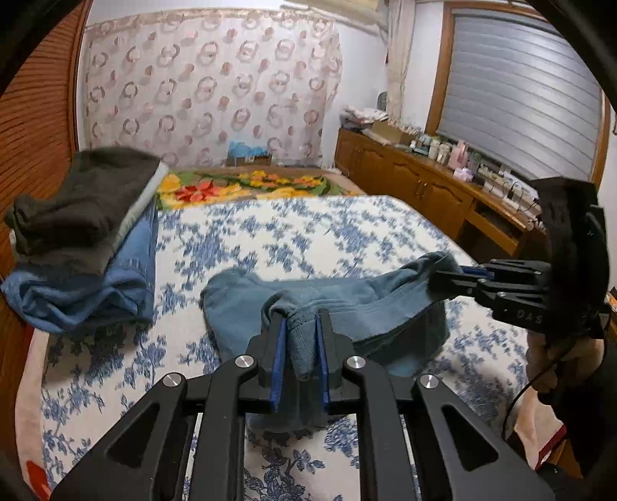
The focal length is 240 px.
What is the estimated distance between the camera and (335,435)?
150 millimetres

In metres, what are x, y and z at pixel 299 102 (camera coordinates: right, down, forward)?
(-0.020, -1.388, 1.775)

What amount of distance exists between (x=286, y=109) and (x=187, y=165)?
3.184 ft

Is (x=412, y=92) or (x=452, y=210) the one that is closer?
(x=452, y=210)

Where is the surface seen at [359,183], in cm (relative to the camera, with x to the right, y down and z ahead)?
(51.4, -68.6, 201.8)

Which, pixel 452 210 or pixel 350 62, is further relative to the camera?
pixel 350 62

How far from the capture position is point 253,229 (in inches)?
13.93

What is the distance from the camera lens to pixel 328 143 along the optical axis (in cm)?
214.5

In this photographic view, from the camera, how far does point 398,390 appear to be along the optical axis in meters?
0.064

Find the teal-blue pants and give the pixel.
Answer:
[358, 305]

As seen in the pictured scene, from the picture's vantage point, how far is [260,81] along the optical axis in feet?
5.110

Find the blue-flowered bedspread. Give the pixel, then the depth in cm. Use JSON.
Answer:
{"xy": [308, 227], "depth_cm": 37.8}

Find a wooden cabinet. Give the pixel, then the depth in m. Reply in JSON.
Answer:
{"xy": [424, 184], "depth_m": 1.397}

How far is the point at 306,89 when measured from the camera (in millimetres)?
1712

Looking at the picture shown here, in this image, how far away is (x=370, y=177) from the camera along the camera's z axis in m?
1.874

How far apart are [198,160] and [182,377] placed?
2113mm

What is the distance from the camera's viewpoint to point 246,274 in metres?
0.249

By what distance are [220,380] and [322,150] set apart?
95.10 inches

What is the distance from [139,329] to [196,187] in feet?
3.468
